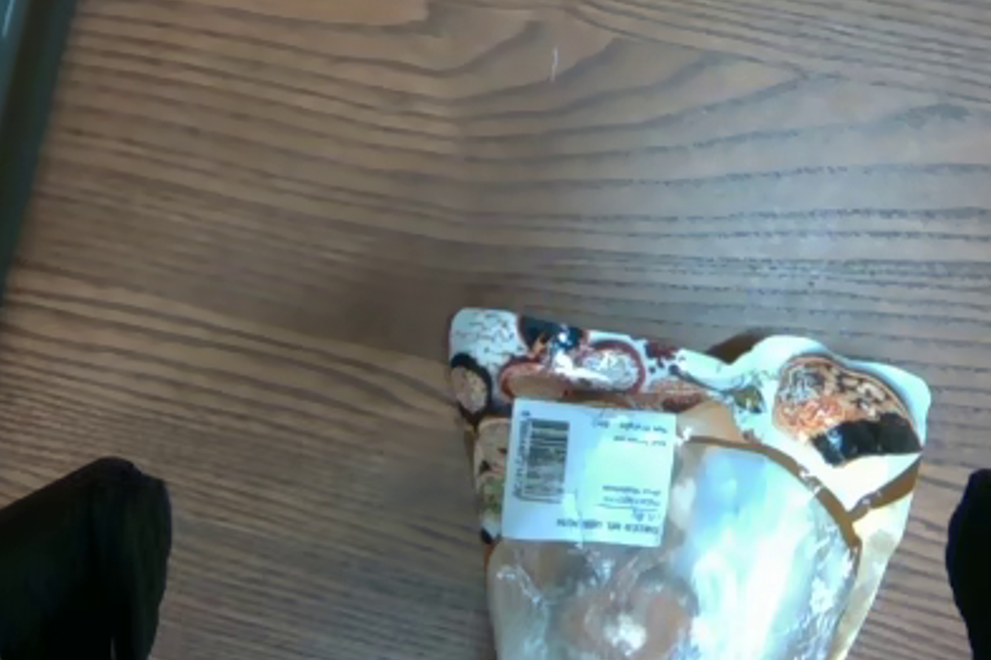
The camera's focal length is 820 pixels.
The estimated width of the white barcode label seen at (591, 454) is 0.048 m.
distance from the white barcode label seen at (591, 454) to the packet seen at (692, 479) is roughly 0.031 m
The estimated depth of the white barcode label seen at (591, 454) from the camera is 0.239 m.
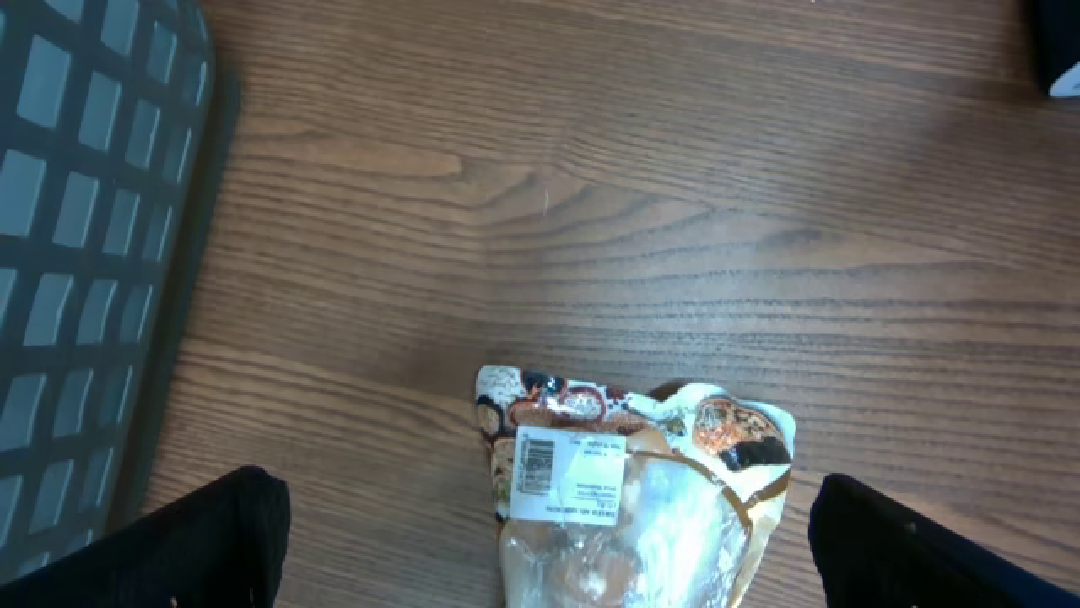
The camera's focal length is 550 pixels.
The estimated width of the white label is 0.049 m.
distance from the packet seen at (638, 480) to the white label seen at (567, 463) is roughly 0.033 m
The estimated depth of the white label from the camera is 0.242 m.
